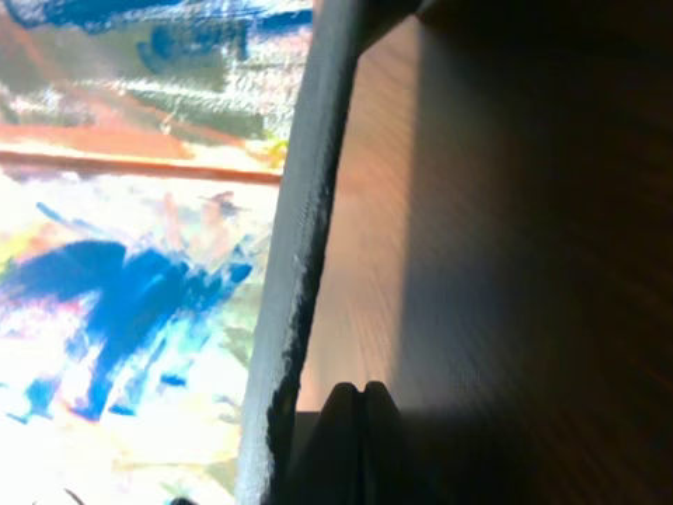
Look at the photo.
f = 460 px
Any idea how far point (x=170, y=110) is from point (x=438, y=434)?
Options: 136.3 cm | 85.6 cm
85.6 cm
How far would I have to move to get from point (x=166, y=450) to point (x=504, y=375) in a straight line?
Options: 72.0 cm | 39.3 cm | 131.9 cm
131.9 cm
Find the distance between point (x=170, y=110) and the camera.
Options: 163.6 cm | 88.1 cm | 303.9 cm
88.1 cm
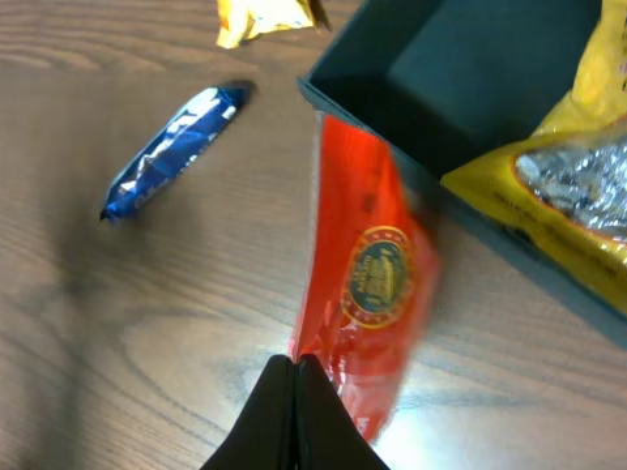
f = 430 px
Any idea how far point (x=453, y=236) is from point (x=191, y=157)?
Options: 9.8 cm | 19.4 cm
19.4 cm
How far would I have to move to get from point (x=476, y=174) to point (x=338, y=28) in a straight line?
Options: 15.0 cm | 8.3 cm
15.0 cm
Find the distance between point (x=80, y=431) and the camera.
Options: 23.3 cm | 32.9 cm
32.9 cm
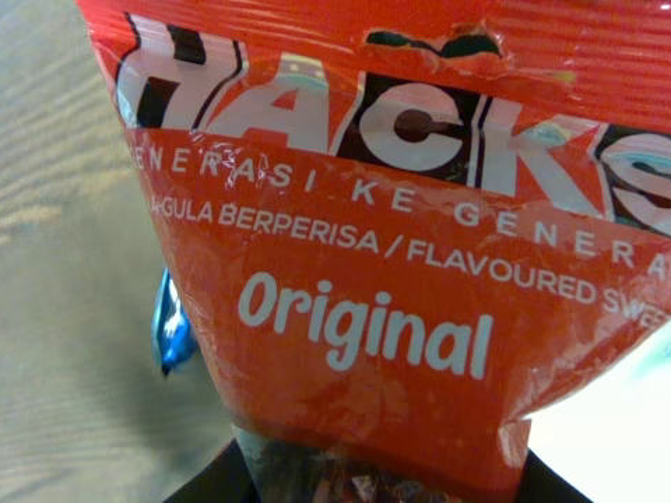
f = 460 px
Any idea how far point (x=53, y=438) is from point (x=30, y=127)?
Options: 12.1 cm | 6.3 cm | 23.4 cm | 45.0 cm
23.4 cm
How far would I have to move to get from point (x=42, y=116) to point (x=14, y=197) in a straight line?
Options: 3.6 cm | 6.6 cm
6.6 cm
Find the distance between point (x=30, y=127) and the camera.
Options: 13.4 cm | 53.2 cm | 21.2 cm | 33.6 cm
33.6 cm
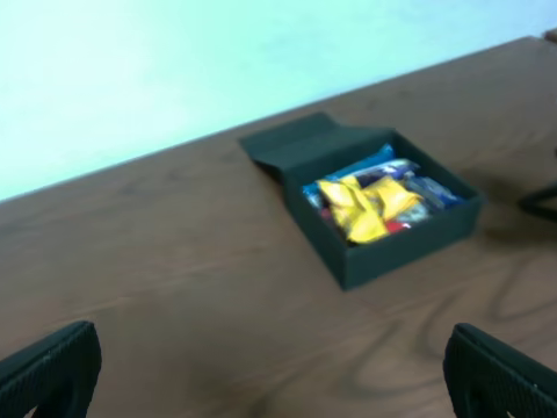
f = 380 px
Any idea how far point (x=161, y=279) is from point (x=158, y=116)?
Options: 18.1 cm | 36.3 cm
36.3 cm
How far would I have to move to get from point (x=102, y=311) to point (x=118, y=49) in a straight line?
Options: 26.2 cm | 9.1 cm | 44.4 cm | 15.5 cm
44.4 cm
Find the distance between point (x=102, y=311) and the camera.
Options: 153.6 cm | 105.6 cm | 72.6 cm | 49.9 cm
49.9 cm
